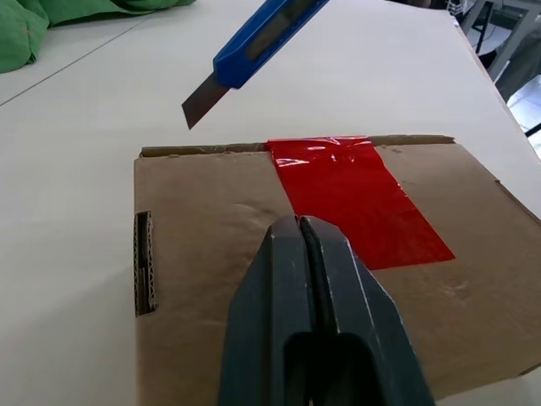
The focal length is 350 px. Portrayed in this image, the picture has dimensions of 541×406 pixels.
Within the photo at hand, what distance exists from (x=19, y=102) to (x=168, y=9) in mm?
250

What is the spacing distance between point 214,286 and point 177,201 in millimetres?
39

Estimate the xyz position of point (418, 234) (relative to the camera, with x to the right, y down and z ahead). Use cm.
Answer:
(5.2, 1.1, 12.1)

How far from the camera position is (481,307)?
0.102m

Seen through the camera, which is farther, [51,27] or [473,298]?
[51,27]

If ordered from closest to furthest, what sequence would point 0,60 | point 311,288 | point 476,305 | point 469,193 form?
1. point 311,288
2. point 476,305
3. point 469,193
4. point 0,60

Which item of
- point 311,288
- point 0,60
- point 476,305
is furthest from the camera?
point 0,60

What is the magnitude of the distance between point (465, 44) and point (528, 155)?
257 mm

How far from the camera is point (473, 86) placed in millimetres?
349

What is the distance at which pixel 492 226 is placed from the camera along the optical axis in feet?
0.420

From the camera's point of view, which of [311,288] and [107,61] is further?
[107,61]

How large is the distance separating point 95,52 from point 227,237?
0.308 m

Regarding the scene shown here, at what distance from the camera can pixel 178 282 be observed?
0.321 ft

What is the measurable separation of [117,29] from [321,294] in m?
0.408

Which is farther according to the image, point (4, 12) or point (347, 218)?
point (4, 12)

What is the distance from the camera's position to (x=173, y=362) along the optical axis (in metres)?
0.081

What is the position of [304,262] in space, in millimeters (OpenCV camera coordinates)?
(7, 12, 69)

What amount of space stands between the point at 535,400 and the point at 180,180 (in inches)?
6.19

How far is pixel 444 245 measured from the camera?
0.119m

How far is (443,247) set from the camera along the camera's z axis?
0.118m

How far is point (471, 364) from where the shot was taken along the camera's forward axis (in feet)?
0.297

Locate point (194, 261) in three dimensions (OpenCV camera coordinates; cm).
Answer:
(-2.3, 1.7, 10.4)

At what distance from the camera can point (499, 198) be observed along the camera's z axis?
14.0 centimetres
